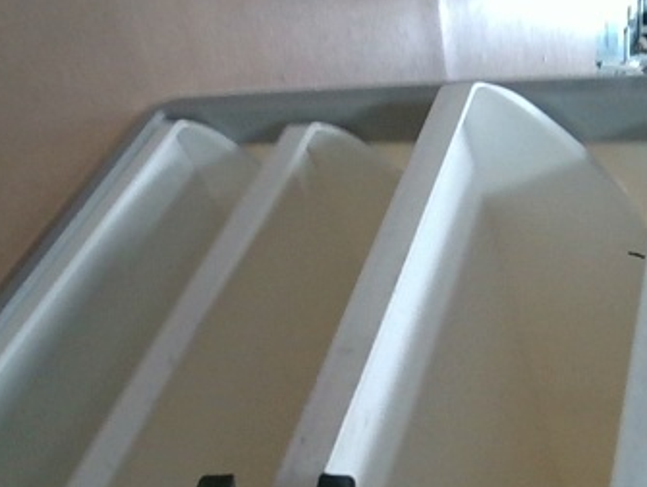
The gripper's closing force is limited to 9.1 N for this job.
[request] Point <441, 120> is how far from the camera? (Unit: centimetres)
[reply] 23.8 cm.
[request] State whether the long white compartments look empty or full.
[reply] The visible parts of the compartments look empty.
[request] checking depth order, point <516, 290> or the spot at <367, 343> nearer the camera?
[reply] The spot at <367, 343>.
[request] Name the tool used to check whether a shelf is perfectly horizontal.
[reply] A spirit level
[request] Is the distance from the camera to point <33, 250> smaller than the distance from the camera to point <597, 200>?
[reply] Nope.
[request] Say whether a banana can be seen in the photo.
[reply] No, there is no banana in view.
[request] Depth comparison between point <58, 163> and point <178, 356>: which is farther?
[reply] Point <58, 163>.
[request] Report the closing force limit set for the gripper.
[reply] 9.1 N
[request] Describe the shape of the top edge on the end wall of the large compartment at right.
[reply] A curved arc
